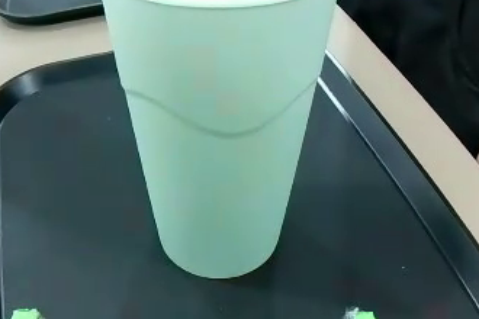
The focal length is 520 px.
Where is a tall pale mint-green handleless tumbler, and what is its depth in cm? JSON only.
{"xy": [208, 16], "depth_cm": 14.8}
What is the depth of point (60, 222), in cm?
30.0
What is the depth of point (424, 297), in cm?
25.3
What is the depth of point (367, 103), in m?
0.34
